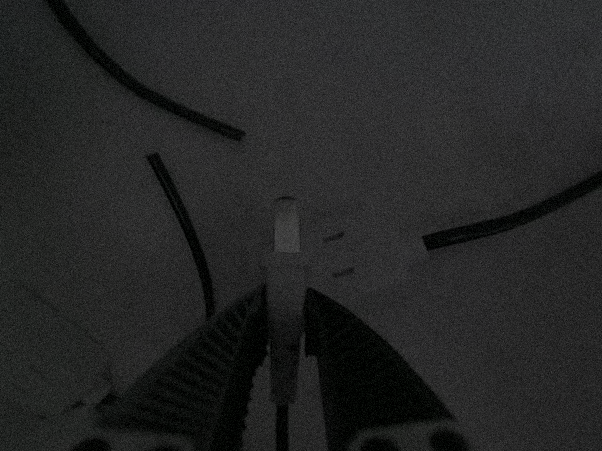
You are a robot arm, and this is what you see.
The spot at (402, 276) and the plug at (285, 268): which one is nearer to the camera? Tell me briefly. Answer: The plug at (285, 268), by the look of it.
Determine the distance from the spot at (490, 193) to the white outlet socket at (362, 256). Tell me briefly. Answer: 43 millimetres or so.
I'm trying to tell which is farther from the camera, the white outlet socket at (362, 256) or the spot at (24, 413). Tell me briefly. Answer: The farther one is the spot at (24, 413).
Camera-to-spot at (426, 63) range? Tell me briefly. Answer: About 114 millimetres.
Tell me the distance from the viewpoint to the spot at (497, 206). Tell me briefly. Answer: Looks like 132 millimetres.
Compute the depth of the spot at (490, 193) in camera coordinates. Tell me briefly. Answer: Roughly 130 millimetres.
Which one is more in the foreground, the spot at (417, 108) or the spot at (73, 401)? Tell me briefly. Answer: It's the spot at (417, 108).
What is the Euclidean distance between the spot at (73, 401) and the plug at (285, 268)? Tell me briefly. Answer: I'd say 100 millimetres.
